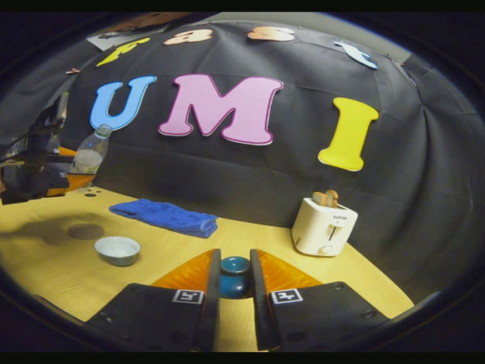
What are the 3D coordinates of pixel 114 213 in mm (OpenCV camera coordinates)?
(-421, 114, 463)

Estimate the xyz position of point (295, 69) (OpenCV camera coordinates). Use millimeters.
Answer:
(200, -469, 504)

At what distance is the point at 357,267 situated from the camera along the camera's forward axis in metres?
0.325

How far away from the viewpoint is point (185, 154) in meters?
0.575

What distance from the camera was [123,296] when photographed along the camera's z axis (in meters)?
0.051

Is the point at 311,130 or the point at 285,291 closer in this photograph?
the point at 285,291

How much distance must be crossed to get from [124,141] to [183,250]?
55.2cm

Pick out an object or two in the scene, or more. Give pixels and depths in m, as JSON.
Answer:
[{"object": "round coaster", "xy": [86, 231], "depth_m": 0.296}, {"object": "round blue lid", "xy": [235, 277], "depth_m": 0.108}]

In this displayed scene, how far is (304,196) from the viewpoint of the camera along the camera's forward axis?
0.556m

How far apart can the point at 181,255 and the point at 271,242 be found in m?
0.257

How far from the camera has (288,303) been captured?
5.8cm

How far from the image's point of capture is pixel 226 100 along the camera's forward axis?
528mm

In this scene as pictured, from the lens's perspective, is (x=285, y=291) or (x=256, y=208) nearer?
(x=285, y=291)

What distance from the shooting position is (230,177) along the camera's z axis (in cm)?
57.6

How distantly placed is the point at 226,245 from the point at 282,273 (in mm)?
354

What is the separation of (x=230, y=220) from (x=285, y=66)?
67.9 cm

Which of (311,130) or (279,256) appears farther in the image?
(311,130)

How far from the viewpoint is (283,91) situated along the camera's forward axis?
0.509 metres
